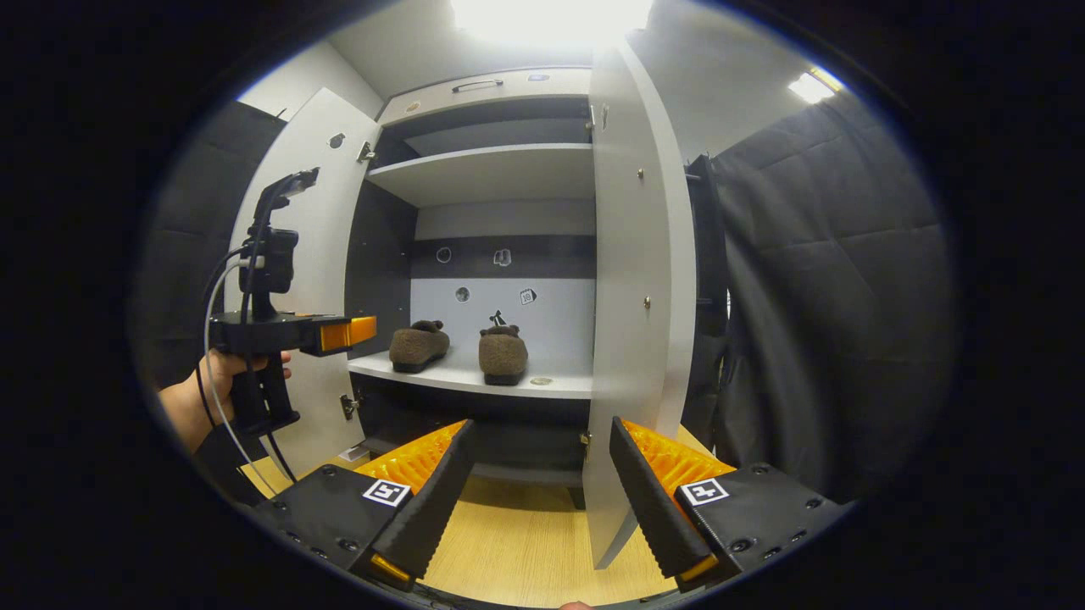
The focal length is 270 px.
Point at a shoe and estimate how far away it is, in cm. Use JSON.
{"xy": [420, 341], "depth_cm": 46.2}
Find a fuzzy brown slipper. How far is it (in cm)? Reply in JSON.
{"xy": [503, 350], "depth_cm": 40.3}
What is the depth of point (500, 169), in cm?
49.0
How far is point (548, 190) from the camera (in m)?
0.596
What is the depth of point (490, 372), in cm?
40.8
